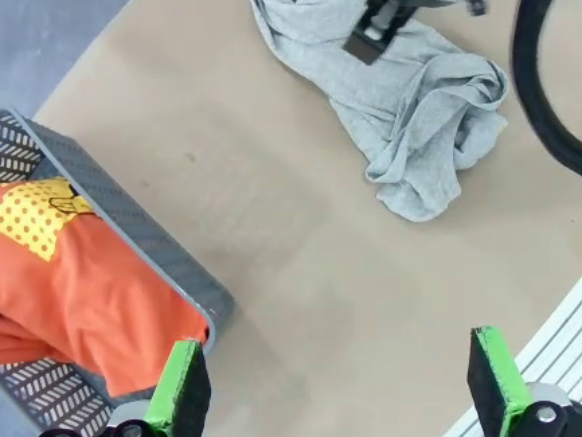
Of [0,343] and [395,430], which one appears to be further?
[395,430]

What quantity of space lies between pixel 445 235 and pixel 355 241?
0.309 ft

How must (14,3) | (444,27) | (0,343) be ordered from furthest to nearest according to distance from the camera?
(14,3) > (444,27) > (0,343)

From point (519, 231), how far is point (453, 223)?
0.075 m

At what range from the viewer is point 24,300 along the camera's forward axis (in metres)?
0.417

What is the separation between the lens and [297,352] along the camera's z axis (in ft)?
1.643

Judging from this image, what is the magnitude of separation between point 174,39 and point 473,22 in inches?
13.17

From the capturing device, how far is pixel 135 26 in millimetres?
512

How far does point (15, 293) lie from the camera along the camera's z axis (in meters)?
0.411

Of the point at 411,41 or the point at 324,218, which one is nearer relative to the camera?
the point at 411,41

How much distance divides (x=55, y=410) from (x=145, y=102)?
0.343 metres

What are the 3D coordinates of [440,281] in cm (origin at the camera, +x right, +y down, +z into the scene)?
(15.4, 6.7, 48.6)

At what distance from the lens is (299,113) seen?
1.629 feet

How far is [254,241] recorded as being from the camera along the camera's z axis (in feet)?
1.649

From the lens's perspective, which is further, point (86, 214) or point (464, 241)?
point (464, 241)

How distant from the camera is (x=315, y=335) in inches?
19.63

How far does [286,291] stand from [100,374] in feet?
0.797

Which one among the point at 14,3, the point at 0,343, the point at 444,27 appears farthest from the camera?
the point at 14,3

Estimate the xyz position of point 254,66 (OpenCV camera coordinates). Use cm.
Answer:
(-4.0, -16.1, 50.0)

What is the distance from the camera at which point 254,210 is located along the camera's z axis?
1.647 feet

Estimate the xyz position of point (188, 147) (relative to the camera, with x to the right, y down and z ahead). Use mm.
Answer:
(-110, -75, 507)

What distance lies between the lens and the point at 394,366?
492 mm

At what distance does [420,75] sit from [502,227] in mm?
182
